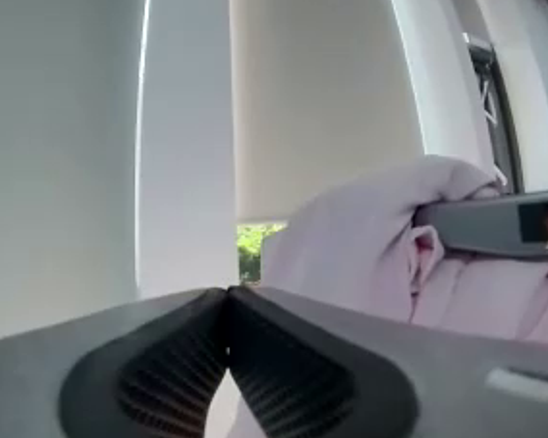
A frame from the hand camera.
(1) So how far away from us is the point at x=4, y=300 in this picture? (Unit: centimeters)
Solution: 57.8 cm
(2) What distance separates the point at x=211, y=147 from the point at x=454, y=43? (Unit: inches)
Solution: 37.4 in
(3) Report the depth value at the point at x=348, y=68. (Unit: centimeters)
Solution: 90.9 cm
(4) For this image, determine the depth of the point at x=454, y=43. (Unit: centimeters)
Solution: 85.2 cm
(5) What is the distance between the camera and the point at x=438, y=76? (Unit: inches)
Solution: 36.6 in
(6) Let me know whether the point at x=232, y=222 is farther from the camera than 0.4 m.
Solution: Yes
